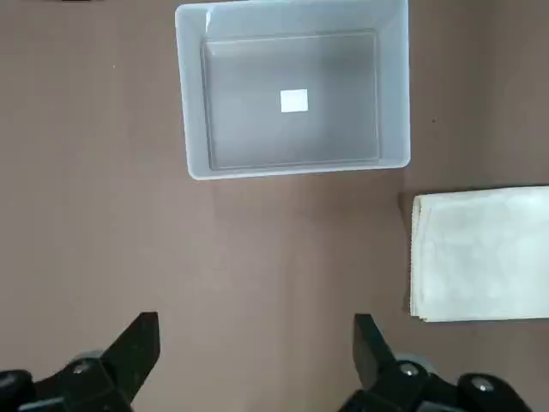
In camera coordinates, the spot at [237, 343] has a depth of 61.8 cm.
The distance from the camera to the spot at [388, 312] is 61.0 cm.
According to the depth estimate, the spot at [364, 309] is 60.9 cm from the camera.
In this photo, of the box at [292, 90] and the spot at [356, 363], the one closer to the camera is the spot at [356, 363].
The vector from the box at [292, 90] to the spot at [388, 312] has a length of 43.3 cm.
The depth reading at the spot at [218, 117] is 56.9 cm.
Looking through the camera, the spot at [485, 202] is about 56.9 cm away.
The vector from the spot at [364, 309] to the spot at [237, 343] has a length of 24.3 cm.
